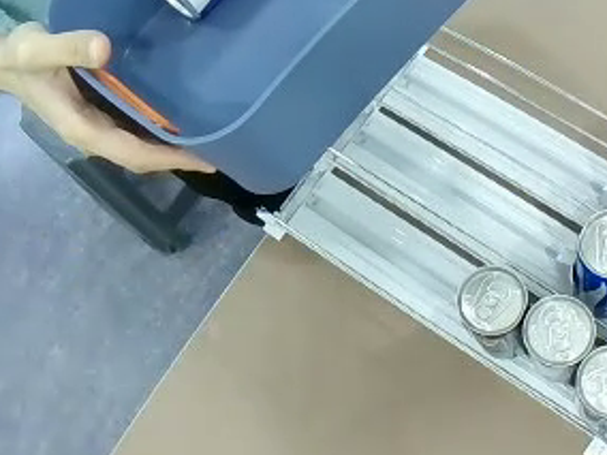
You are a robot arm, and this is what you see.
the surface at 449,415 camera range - 64cm.
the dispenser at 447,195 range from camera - 70cm.
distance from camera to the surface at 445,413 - 64cm.
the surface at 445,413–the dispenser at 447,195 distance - 20cm.
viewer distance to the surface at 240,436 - 69cm.
